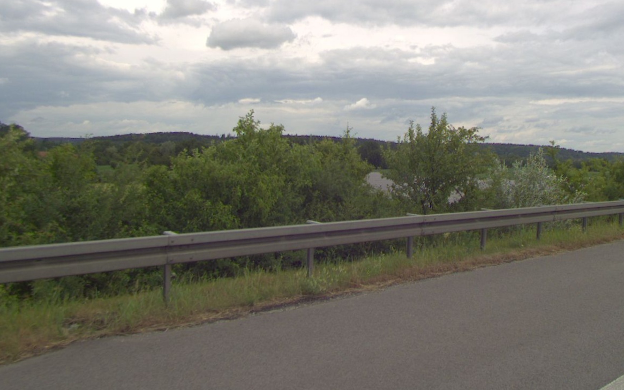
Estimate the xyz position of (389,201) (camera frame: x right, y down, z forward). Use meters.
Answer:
(1.91, 0.15, 12.96)

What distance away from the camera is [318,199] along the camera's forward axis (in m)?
12.2

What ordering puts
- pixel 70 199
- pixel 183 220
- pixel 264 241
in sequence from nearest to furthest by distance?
1. pixel 264 241
2. pixel 70 199
3. pixel 183 220

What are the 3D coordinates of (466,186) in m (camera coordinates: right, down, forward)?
(4.39, -0.24, 14.95)

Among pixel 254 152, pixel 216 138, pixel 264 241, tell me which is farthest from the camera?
pixel 216 138

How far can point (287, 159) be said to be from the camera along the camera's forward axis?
35.3 ft

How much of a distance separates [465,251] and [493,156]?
8.16m

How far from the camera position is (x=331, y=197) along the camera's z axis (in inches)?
472

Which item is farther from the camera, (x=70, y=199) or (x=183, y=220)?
(x=183, y=220)

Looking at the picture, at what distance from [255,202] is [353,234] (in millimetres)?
2533

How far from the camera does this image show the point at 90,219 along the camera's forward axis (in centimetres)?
810

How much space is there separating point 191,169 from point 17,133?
3.16 m

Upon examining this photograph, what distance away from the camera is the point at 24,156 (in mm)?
8156

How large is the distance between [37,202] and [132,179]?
6.04 feet

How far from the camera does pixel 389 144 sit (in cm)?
1523

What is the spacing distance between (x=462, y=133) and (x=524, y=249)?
6.99 meters

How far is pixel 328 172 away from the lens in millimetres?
11512

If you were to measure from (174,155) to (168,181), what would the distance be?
22.1 inches

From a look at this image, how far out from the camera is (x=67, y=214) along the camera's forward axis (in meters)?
8.25

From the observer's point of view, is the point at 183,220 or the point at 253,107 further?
the point at 253,107

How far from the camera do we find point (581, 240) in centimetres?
1003

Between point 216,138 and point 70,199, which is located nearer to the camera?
point 70,199

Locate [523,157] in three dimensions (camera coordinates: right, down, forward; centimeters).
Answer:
(709, -121, 1748)
